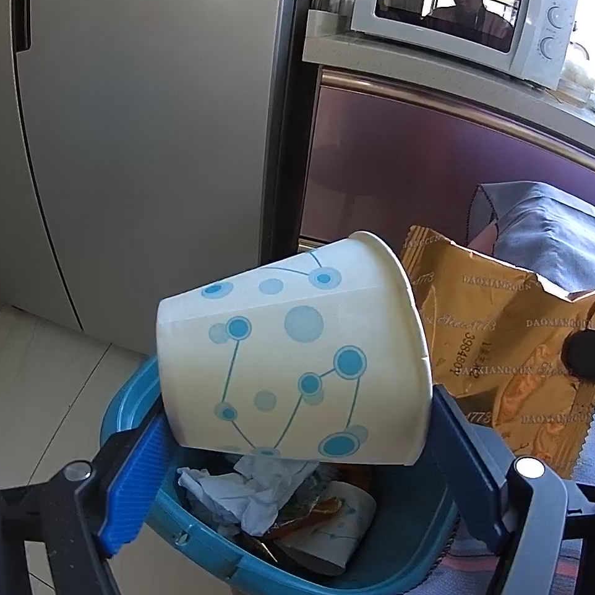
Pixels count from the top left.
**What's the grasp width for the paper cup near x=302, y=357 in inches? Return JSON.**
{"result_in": 3.0}

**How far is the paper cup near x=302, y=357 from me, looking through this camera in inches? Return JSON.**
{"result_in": 3.9}

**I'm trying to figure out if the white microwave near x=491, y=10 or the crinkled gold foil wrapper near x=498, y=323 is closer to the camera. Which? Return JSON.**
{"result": "crinkled gold foil wrapper"}

